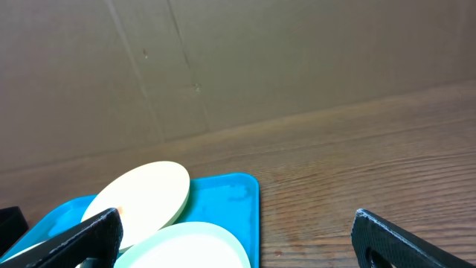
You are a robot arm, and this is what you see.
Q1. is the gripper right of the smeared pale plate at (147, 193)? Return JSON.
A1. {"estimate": true}

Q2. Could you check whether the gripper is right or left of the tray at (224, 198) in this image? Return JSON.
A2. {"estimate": "right"}

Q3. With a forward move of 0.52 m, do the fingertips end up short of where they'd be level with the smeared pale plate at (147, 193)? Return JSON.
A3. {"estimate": false}

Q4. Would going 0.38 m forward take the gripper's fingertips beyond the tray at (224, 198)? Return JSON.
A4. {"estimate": true}

